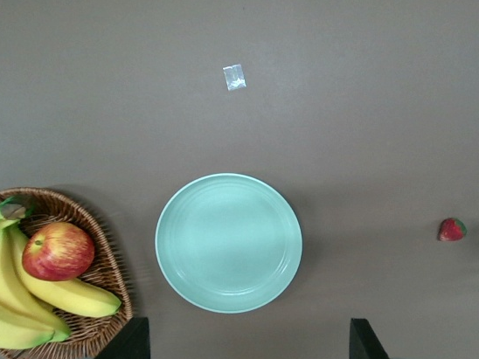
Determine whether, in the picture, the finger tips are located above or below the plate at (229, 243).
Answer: Below
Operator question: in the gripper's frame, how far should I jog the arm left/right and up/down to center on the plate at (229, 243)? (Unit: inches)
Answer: 2.0 inches left, 1.2 inches down
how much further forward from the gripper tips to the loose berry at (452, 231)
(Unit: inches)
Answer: 12.0 inches
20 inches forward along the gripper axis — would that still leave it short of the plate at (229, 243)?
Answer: No
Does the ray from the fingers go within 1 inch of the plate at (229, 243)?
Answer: No
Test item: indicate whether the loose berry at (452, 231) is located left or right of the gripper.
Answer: Right
